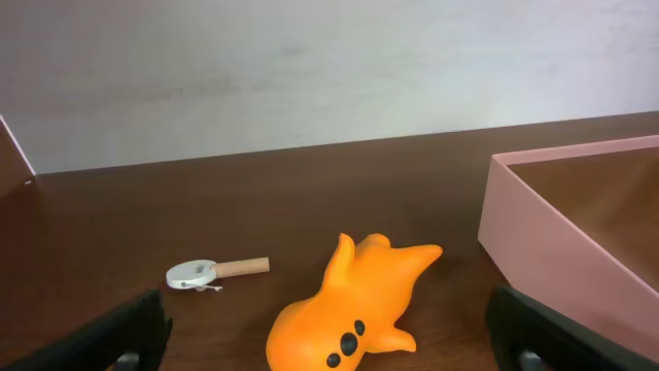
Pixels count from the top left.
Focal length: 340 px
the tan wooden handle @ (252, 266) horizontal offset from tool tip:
3.1 inches to the left.
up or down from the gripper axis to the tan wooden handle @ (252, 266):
Down.
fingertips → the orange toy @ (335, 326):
5.2 inches.
